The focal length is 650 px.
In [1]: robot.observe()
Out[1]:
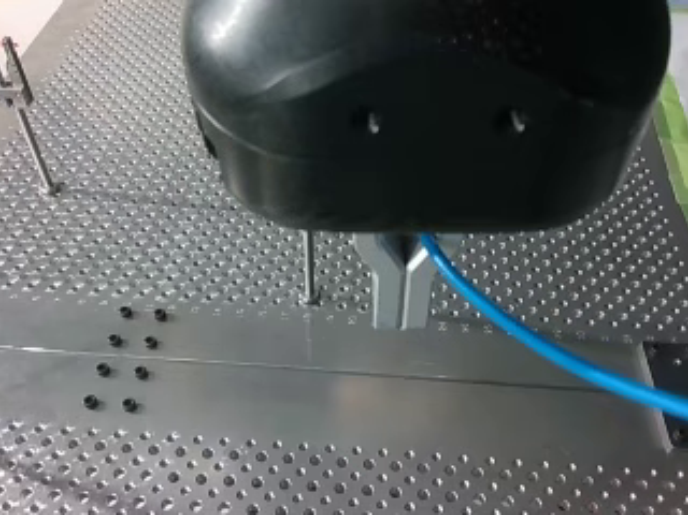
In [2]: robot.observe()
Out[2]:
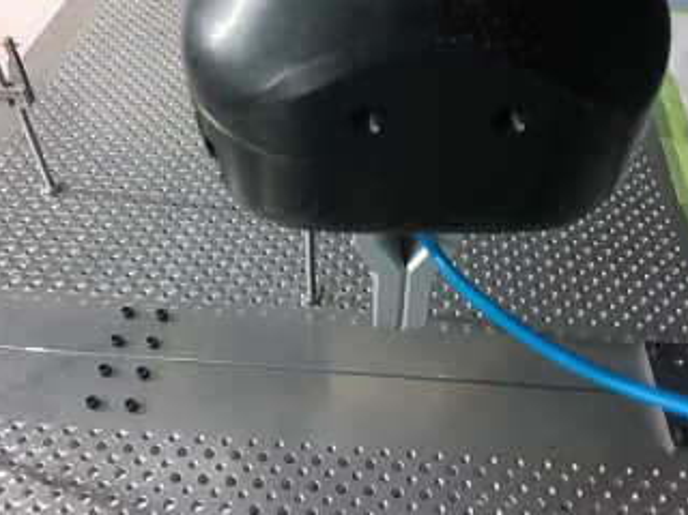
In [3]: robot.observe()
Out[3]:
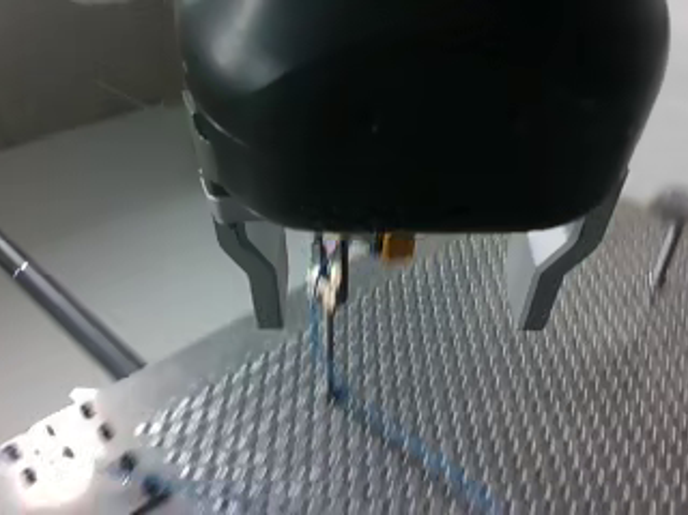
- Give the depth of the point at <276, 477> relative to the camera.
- Close to 47.6 cm.
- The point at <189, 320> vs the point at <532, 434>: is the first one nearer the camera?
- Nope.
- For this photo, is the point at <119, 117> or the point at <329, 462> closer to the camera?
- The point at <329, 462> is nearer the lens.
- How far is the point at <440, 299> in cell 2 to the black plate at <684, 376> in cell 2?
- 21.1 cm
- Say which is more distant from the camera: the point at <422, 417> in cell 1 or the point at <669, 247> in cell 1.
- I think the point at <669, 247> in cell 1.
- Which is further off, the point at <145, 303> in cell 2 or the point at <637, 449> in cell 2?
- The point at <145, 303> in cell 2 sits farther back.
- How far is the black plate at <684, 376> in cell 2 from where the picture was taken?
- The camera is 53.7 cm from the black plate at <684, 376> in cell 2.
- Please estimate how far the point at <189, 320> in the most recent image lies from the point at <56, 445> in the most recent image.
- I'd say 123.4 cm.
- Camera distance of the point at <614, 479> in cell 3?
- Close to 48.0 cm.
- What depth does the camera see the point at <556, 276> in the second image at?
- It's 61.7 cm away.
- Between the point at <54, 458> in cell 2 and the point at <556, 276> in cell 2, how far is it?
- That's roughly 45.4 cm.
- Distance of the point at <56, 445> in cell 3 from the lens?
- About 49.6 cm from the camera.
